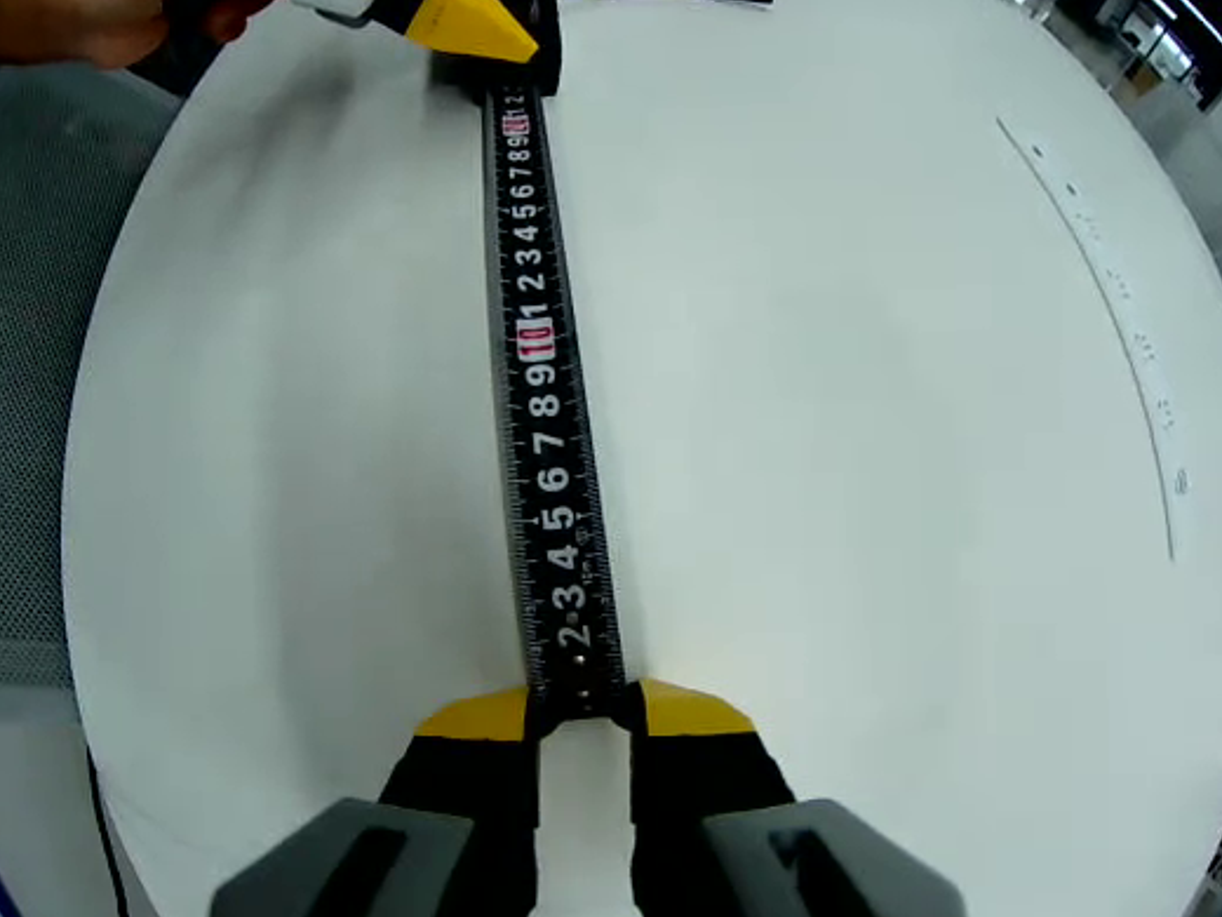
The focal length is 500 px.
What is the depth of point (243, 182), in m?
0.181
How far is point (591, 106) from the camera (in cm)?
17.7
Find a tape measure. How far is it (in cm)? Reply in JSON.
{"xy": [560, 546], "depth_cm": 11.8}
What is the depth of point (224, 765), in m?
0.117
